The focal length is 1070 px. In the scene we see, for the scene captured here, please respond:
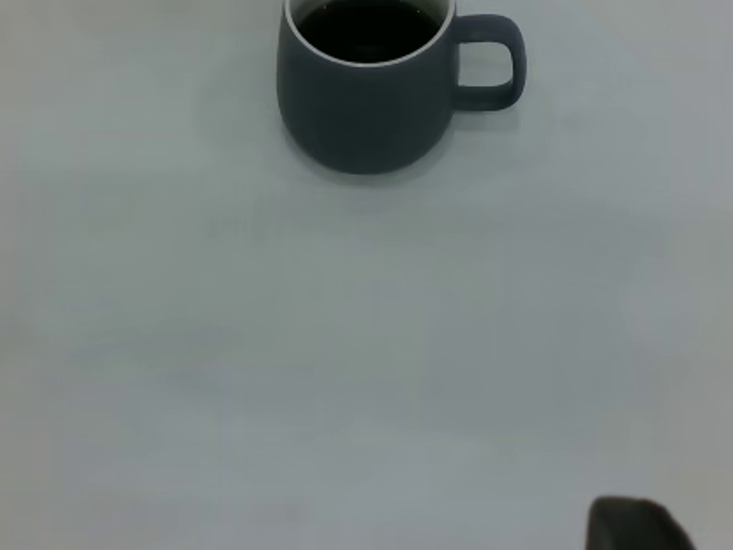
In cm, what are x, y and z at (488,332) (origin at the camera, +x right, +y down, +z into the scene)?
(5.9, 2.8, 52.6)

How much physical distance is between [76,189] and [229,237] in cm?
8.7

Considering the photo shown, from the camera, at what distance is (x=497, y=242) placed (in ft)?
1.81

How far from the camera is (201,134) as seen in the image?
1.896 feet

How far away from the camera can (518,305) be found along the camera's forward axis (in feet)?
1.75

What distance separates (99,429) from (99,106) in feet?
0.62

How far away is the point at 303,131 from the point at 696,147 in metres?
0.21

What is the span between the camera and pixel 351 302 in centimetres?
53.1

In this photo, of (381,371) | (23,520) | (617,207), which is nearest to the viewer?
(23,520)

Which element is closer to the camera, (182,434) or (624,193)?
(182,434)

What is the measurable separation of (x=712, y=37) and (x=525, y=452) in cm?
28.1

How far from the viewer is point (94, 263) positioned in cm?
53.5

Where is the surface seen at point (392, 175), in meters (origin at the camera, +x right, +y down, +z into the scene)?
(0.014, -0.053, 0.570)

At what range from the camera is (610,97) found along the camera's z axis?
60.2 cm

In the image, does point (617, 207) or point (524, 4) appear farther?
point (524, 4)

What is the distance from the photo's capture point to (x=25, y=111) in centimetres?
58.0

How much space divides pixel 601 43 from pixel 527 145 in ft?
0.28

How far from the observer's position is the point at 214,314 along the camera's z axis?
524 mm

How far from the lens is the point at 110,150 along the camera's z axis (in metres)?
0.57

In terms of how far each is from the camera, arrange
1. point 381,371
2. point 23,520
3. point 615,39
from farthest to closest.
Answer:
point 615,39 > point 381,371 > point 23,520

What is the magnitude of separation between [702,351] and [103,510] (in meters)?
0.29

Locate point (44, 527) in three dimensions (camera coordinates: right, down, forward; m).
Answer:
(-0.142, 0.112, 0.468)

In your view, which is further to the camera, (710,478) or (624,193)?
(624,193)
